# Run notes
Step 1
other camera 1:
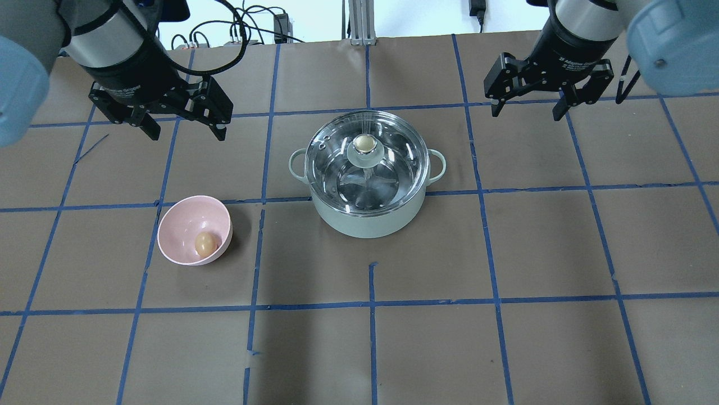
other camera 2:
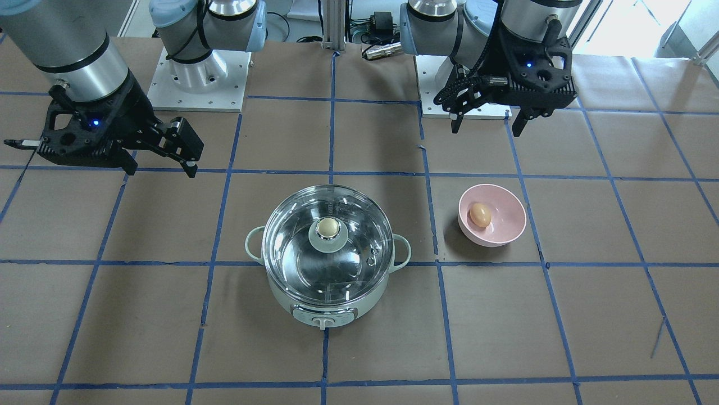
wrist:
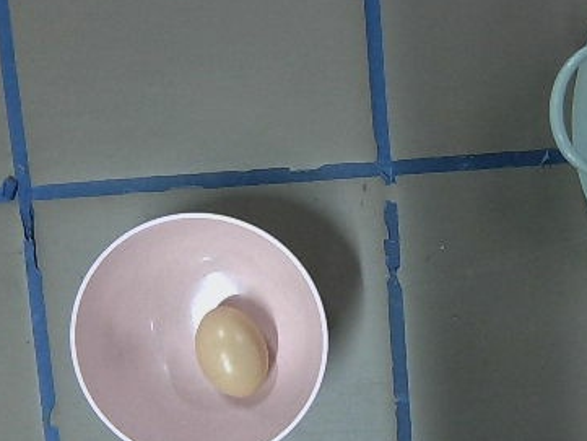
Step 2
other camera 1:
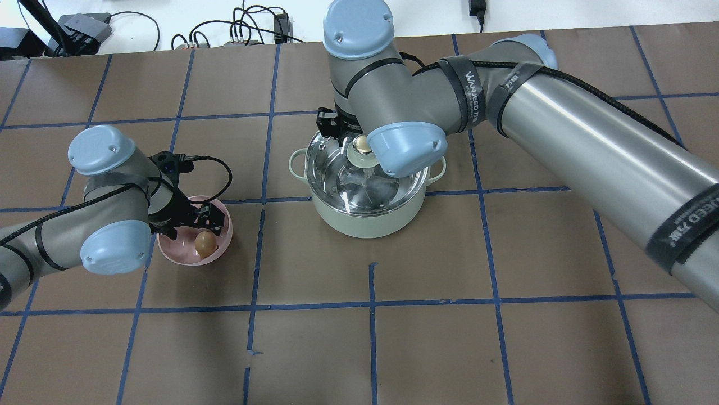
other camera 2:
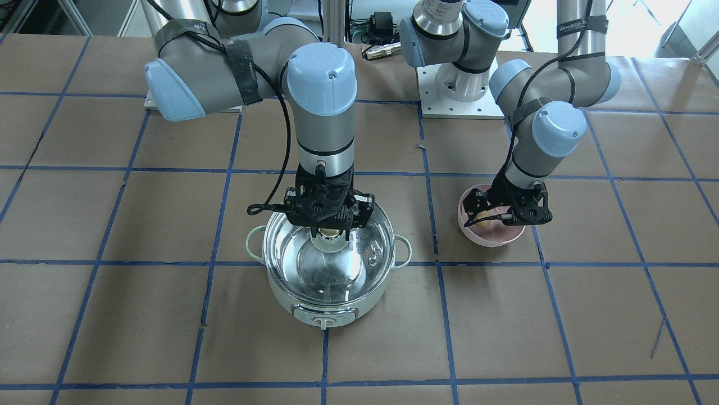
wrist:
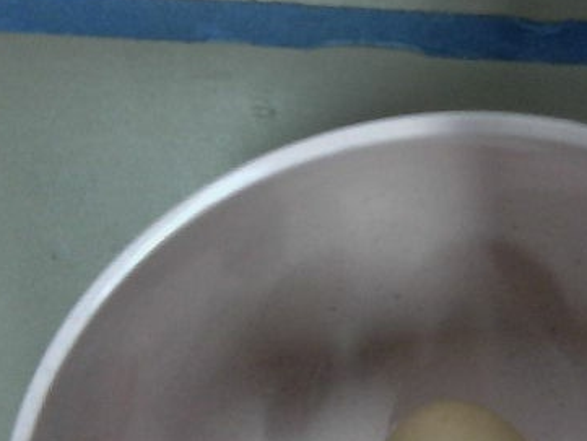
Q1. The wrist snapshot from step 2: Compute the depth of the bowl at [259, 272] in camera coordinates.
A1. 164 millimetres

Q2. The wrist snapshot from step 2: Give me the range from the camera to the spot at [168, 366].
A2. 159 millimetres

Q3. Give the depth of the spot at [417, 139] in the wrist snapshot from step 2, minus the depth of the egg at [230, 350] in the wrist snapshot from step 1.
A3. -360 millimetres

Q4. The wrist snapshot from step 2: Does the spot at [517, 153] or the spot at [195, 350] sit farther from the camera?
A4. The spot at [195, 350]

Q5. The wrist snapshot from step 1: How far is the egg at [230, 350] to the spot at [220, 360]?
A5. 9 millimetres

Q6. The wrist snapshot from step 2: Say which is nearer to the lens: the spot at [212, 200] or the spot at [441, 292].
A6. The spot at [212, 200]

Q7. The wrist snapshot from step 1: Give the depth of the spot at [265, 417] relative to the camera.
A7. 468 millimetres

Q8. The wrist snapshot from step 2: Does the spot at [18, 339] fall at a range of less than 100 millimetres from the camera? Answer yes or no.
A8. No

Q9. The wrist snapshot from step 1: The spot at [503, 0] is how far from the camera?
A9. 470 millimetres

